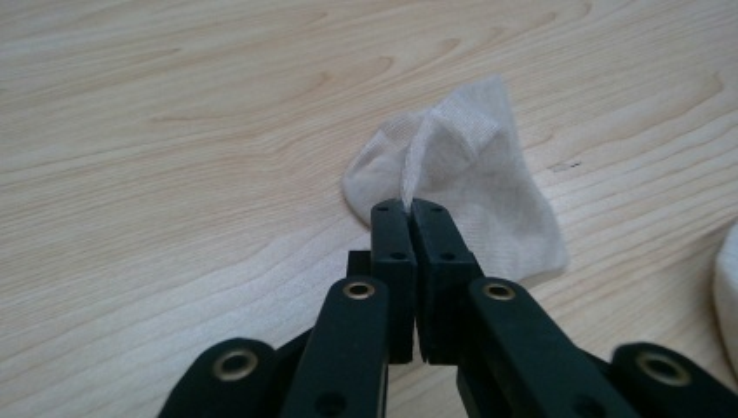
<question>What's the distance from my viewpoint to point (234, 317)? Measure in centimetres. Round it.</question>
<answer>14cm.</answer>
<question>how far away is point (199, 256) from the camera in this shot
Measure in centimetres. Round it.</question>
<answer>16cm.</answer>
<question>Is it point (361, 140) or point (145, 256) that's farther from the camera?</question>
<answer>Point (361, 140).</answer>
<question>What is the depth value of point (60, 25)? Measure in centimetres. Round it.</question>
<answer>24cm.</answer>
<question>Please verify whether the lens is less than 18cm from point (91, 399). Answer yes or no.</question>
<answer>Yes.</answer>
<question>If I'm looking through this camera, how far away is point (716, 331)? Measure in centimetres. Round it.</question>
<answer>15cm.</answer>
